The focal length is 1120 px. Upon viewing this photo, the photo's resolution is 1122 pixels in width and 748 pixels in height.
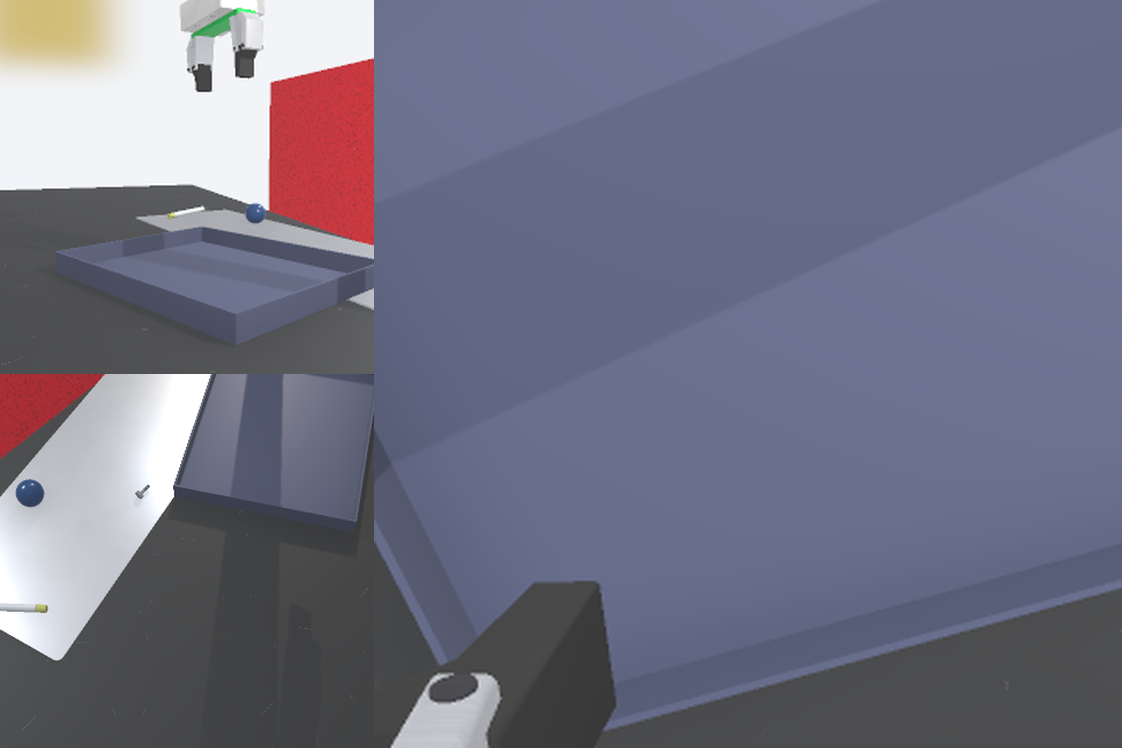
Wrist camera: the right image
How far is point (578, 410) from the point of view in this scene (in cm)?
37.9

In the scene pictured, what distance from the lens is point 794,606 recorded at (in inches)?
15.61

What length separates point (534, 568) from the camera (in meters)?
0.399

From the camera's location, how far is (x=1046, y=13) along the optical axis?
1.072 ft

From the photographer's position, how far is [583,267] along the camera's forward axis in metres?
0.364

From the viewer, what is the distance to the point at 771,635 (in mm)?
401

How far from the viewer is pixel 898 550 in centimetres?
38.6
